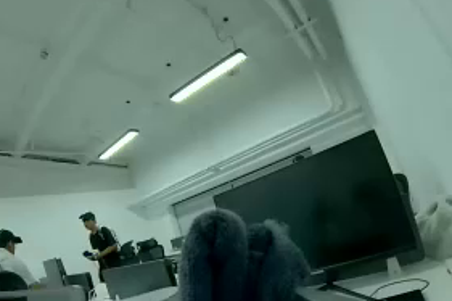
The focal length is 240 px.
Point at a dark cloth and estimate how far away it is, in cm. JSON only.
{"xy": [232, 293], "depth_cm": 7.9}
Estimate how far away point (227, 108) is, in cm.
441.1
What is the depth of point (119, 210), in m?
5.352
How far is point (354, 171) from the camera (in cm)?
66.3
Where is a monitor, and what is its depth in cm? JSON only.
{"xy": [328, 205], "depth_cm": 69.6}
